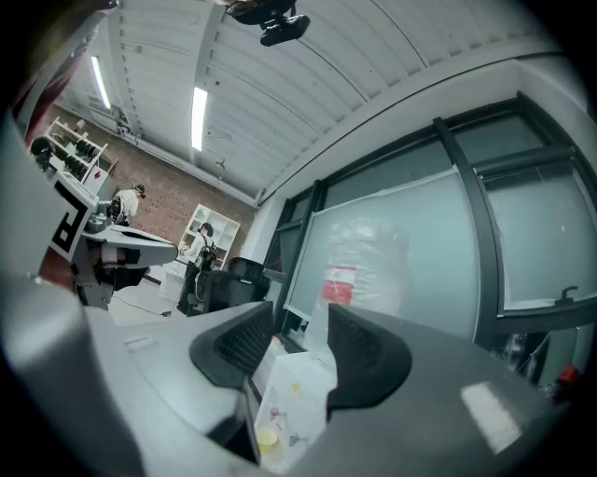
Seen from the camera, pixel column 208, row 179 lies at a depth of 8 ft.
In the comparison between pixel column 252, row 240 and pixel column 311, row 160, the closer to the camera is pixel column 311, row 160.
Measured from the camera, the farther of pixel column 381, row 148 and pixel column 176, row 218 is pixel column 176, row 218.
